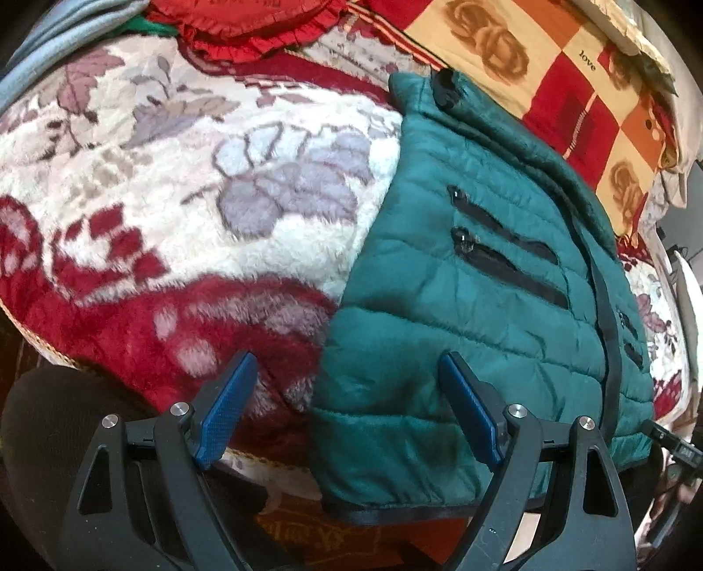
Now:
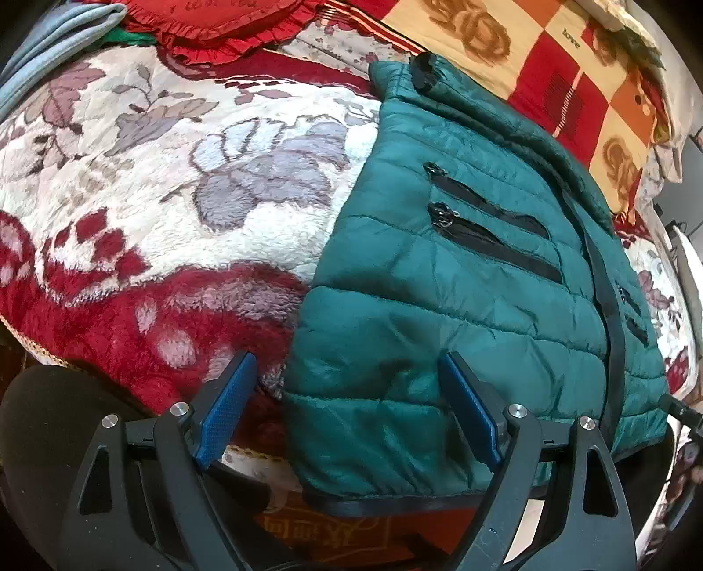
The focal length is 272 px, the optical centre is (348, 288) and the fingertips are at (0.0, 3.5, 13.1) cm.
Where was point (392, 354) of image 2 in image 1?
[416, 373]
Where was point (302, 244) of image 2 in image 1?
[330, 261]
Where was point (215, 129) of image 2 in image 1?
[238, 131]
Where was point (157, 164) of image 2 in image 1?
[178, 162]
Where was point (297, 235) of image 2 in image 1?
[325, 251]
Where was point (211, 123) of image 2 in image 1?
[233, 124]
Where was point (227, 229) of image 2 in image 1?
[252, 239]
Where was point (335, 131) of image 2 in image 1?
[360, 145]
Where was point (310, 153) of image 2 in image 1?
[337, 167]
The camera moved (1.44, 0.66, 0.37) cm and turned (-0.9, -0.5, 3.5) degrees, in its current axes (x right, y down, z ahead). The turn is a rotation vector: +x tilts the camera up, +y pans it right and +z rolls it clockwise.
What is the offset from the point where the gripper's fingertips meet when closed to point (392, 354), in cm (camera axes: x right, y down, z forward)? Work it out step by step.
In image 1: (416, 373)
Lens distortion: too large to triangulate
Depth by eye ≈ 10.5 cm
Right of the camera ≈ 1.8 cm
Down from the camera ≈ 2.7 cm
From the fingertips = (right, down, depth) - fingertips = (1.8, 2.7, 10.5) - (0.0, 3.5, 13.1) = (1.8, -0.8, -2.6) cm
Between the fingers? maybe
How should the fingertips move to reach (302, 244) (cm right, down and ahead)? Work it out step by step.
In image 1: (330, 261)
Lens distortion: small
Corrected for the turn = (330, 261) rotated by (0.9, 0.5, -3.5) degrees = (331, 258)
Parallax in x = 331 - 302 = 29 px
Pixels from centre = 331 - 348 = -17 px
Depth = (focal length · move right - pixels from centre · move ahead) / parallax = (272 · 1.44 - (-17) · 0.37) / 29 = (391.68 - (-6.29)) / 29 = 397.97 / 29 = 13.7 cm
Right of the camera = (x - centre x) · depth / focal length = (302 - 348) · 13.7 / 272 = -2.3 cm
Down from the camera = (y - centre y) · depth / focal length = (244 - 288) · 13.7 / 272 = -2.2 cm
From the fingertips = (right, down, depth) - fingertips = (-2.3, -2.2, 13.7) - (0.0, 3.5, 13.1) = (-2.3, -5.7, 0.6) cm
Between the fingers? no
